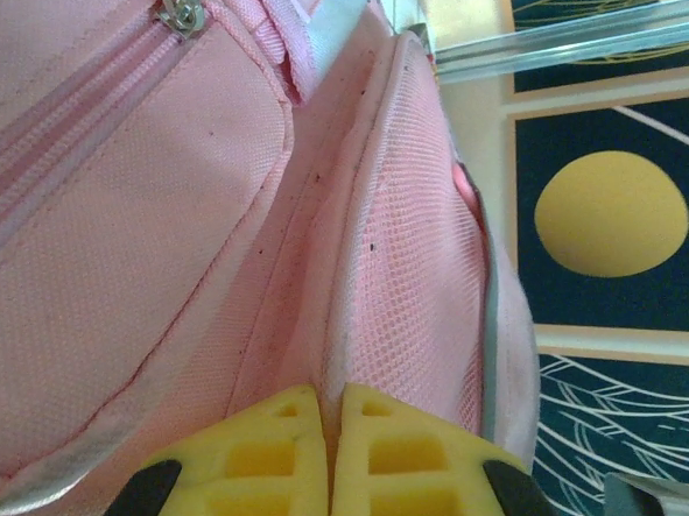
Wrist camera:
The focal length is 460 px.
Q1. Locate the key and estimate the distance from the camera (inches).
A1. no key visible

